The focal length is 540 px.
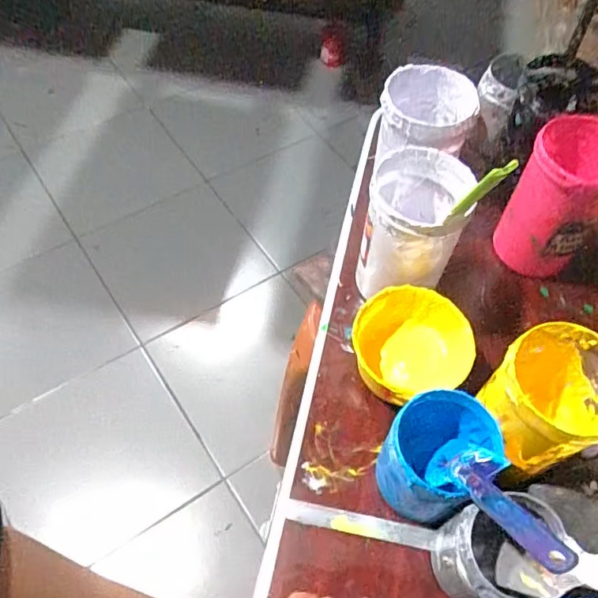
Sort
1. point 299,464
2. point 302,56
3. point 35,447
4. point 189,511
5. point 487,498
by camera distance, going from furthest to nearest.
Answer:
point 302,56, point 35,447, point 189,511, point 299,464, point 487,498

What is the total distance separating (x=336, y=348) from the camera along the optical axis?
0.57 metres

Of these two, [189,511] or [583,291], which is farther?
[189,511]

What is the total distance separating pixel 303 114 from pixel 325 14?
0.63 m

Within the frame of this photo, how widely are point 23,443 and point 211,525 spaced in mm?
511

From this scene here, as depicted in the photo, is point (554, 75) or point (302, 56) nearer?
point (554, 75)

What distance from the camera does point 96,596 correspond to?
328mm

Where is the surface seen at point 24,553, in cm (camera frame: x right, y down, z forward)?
(-16.4, 15.3, 32.4)

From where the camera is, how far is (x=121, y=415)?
1.33m

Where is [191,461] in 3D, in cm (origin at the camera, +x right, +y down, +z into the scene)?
(-26.0, 39.8, 130.5)

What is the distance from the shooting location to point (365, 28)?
2.14m

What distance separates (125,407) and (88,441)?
0.12 metres

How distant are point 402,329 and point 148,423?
3.128ft

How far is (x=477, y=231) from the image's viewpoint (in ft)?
2.18

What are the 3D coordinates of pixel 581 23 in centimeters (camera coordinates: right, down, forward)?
(95.4, -92.5, 182.3)

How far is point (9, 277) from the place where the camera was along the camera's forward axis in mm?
1589

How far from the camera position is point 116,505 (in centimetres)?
129.7

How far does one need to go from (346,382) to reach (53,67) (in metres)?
1.77

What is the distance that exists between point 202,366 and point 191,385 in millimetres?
54

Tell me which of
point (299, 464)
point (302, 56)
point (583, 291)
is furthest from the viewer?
point (302, 56)

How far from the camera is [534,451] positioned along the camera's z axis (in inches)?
15.98

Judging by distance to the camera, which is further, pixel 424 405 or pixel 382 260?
pixel 382 260

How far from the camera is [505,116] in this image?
2.170 ft
